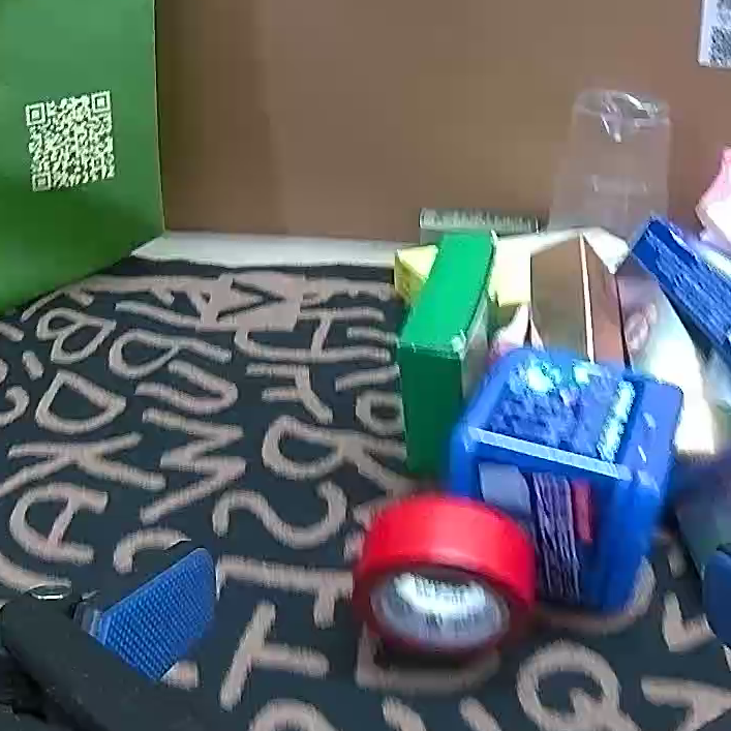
The red tape roll measures 45 mm across.
The depth at the patterned cloth is 276 mm.
